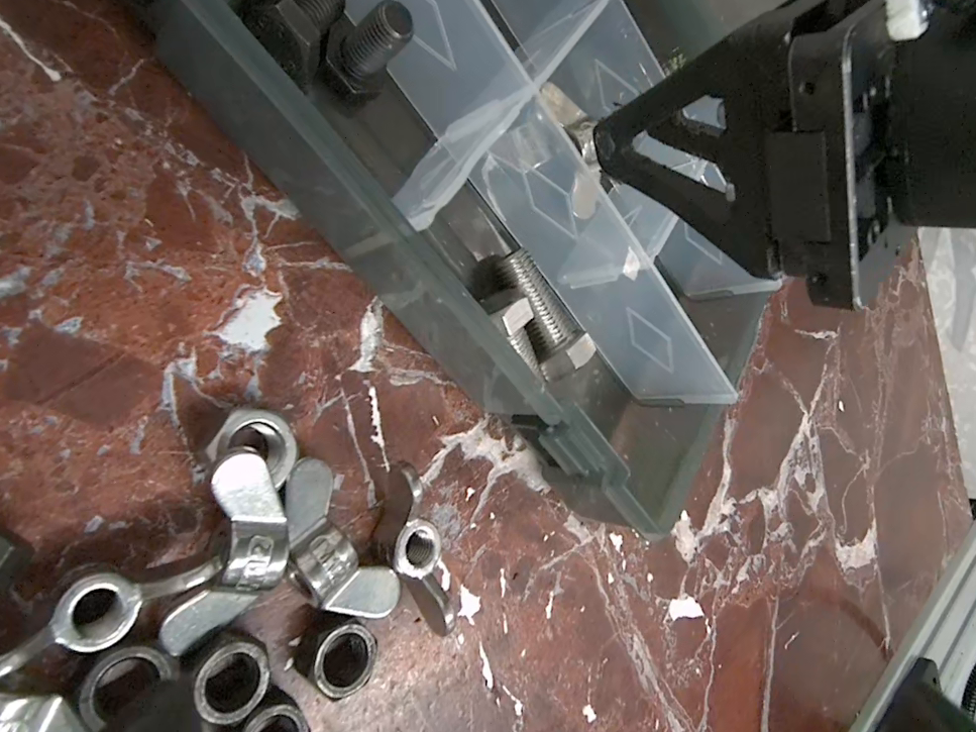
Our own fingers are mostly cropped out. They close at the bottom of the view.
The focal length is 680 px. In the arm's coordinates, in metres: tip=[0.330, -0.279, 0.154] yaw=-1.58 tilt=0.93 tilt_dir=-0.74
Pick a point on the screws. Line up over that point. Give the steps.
Screws: at (321, 16)
Where the gripper would land: (233, 596)
Offset right in the picture: about 0.010 m
Offset up in the picture: about 0.164 m
Picture right, in the arm's axes = (cos(yaw), sin(yaw)) = (cos(-1.58), sin(-1.58)) = (-0.009, -1.000)
Picture up, in the arm's axes = (-sin(yaw), cos(yaw)) = (1.000, -0.009)
Move = offset right * picture right + offset up * picture up = 0.010 * (-0.009, -1.000) + 0.164 * (1.000, -0.009) = (0.164, -0.011) m
Goal = tip + move = (0.330, -0.279) + (0.164, -0.011) = (0.494, -0.290) m
Length of the move = sqrt(0.164^2 + (-0.011)^2) = 0.164 m
Already lined up (within 0.02 m)? 0.164 >= 0.02, so no
